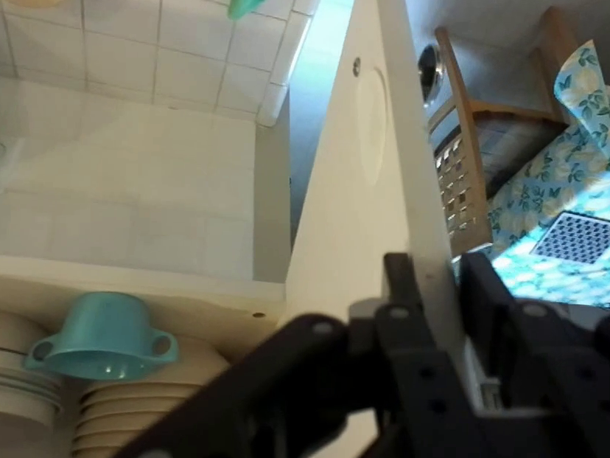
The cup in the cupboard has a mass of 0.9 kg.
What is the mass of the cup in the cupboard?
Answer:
0.9 kg
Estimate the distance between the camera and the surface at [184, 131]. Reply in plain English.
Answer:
It's roughly 1.02 m from the lens.
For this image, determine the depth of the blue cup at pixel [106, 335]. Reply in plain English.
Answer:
0.50 m from the camera.
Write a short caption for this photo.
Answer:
A black gripper at the open door of a white kitchen cupboard that holds stacked dishes.
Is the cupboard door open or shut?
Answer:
It is open.
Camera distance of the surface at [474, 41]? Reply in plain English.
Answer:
Roughly 2.09 m.
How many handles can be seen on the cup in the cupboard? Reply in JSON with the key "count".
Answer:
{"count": 2}
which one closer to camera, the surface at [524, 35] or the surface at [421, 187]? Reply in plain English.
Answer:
The surface at [421, 187] is closest.
